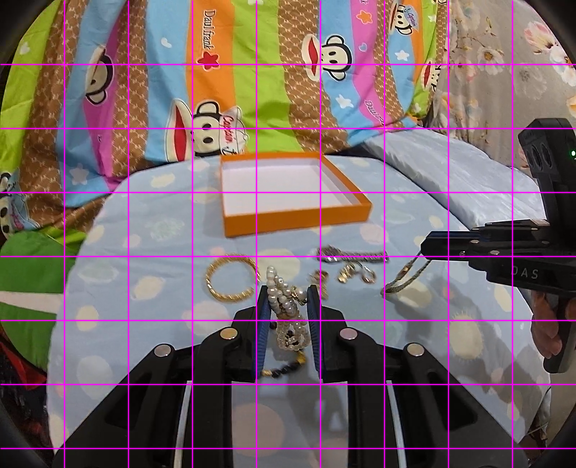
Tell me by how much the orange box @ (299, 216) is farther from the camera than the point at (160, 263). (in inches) Just about 2.0 in.
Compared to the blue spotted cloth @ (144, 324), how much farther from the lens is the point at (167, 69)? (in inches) by 8.0 in
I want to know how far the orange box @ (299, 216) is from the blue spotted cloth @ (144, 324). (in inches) Straight line: 8.6 in.
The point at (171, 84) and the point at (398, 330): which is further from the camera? That's the point at (171, 84).
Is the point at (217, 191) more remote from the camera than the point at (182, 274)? Yes
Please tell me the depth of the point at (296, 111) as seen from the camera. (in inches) Roughly 21.9 in from the viewpoint.
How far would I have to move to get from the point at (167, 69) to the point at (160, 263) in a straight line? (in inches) 19.2 in or so.
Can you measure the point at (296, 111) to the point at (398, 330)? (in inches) Roughly 22.9 in in a straight line.
